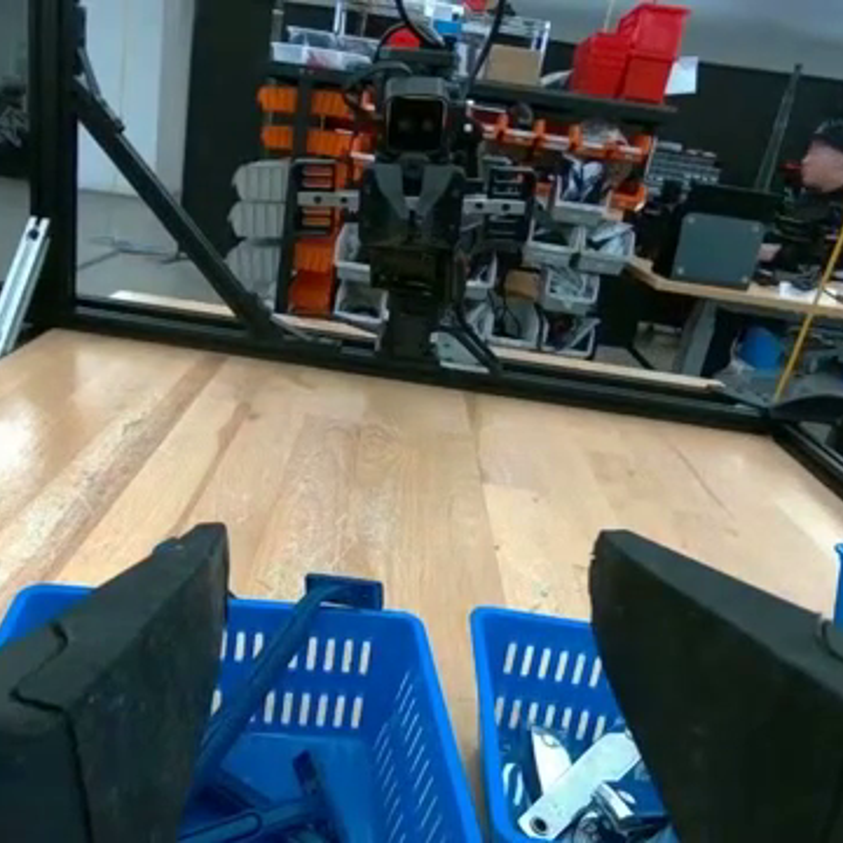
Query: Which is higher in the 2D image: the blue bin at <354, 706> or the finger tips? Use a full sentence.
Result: The finger tips are higher in the 2D image.
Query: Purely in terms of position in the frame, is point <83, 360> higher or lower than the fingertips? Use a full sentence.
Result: Point <83, 360> is higher in the frame.
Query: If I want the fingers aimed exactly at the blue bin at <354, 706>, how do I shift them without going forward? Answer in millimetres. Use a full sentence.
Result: Getting the TCP in line with the blue bin at <354, 706> takes 1 millimeter to the left and 157 millimeters down.
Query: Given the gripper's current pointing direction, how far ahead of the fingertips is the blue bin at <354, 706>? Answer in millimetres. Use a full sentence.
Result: The along-axis distance from the fingertips to the blue bin at <354, 706> works out to 149 millimeters.
